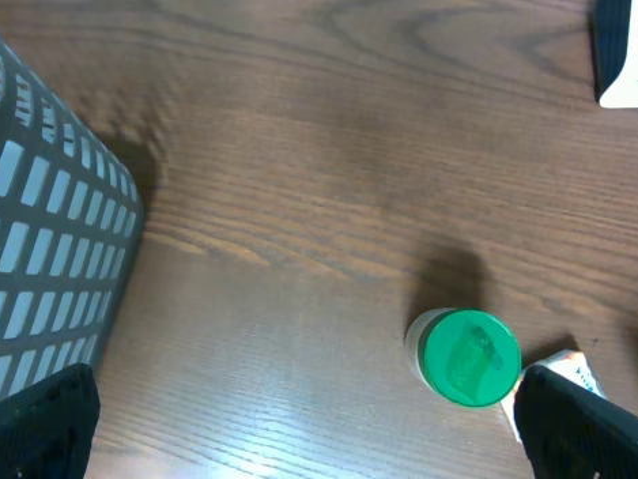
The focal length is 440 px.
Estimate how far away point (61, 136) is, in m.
0.250
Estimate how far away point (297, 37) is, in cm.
43.8
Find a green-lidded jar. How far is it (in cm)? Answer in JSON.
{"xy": [460, 343], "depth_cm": 30.3}
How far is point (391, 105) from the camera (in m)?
0.420
